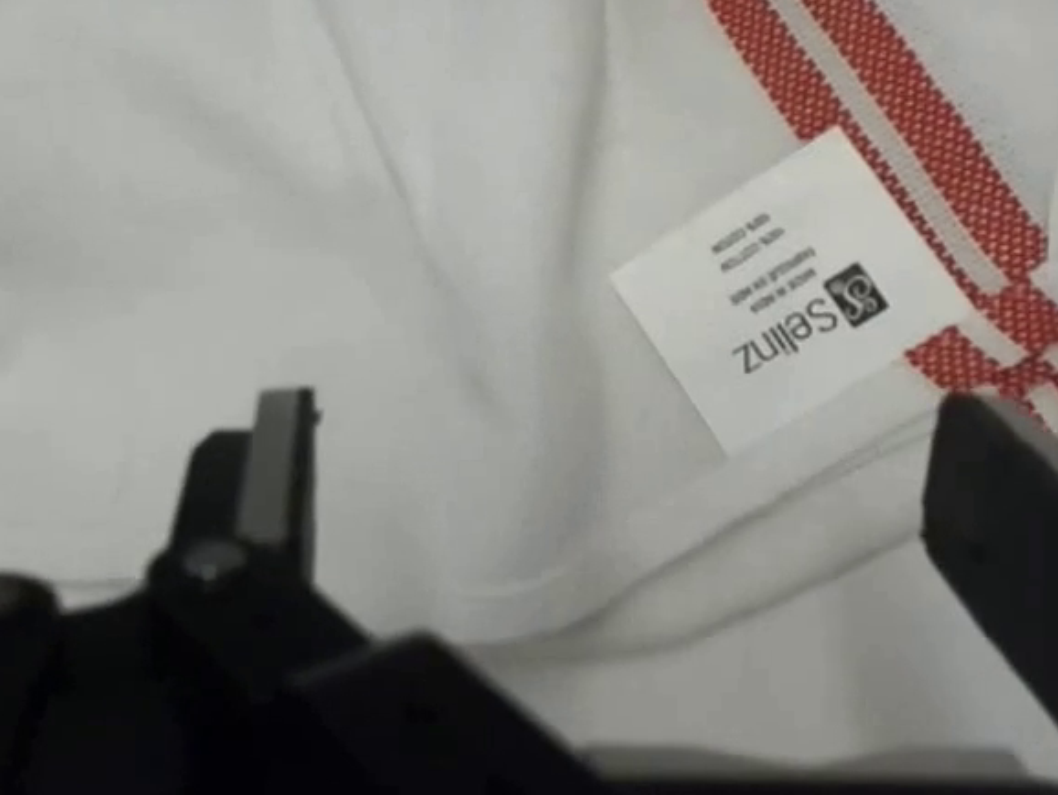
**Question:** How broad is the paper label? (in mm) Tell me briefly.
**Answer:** About 55 mm across.

